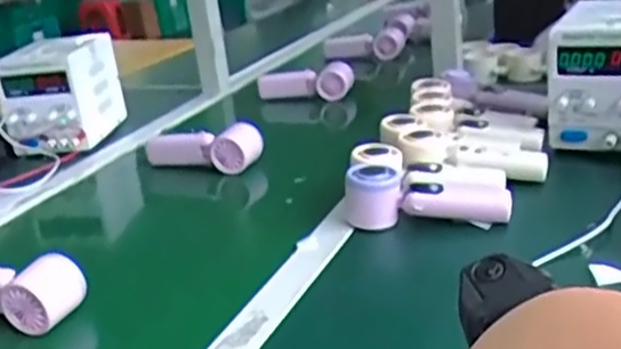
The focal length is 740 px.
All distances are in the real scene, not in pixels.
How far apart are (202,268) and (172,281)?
7.1cm

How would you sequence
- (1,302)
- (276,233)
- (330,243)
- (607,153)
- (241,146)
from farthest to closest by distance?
1. (276,233)
2. (241,146)
3. (607,153)
4. (330,243)
5. (1,302)

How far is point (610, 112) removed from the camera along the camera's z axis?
829 millimetres

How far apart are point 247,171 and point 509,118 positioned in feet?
1.180

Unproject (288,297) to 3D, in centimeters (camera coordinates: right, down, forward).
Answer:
(-2.0, 11.1, 66.6)

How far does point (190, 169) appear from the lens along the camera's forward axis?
40.70 inches

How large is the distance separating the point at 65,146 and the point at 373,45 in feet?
2.553

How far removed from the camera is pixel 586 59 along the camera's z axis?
0.893m

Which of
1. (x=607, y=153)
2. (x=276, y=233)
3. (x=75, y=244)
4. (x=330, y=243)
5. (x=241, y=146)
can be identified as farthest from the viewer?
(x=75, y=244)

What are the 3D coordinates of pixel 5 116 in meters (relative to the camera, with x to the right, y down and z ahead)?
(-0.463, -0.087, 1.102)

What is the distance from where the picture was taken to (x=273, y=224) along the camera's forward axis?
106.0cm

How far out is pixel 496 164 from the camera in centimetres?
81.2

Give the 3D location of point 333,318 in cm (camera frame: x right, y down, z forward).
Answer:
(2.2, 13.4, 68.4)

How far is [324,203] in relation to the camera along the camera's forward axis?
96.5 centimetres

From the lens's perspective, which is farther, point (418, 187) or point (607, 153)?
point (607, 153)

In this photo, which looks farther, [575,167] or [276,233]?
[276,233]

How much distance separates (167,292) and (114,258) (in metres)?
0.130

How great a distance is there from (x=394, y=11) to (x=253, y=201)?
0.924m

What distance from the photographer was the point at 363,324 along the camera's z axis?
2.239ft

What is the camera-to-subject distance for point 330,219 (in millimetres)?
795

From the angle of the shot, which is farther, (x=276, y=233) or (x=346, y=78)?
(x=346, y=78)

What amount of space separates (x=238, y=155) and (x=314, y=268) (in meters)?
0.297

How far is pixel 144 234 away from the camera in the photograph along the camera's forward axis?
1.261 meters
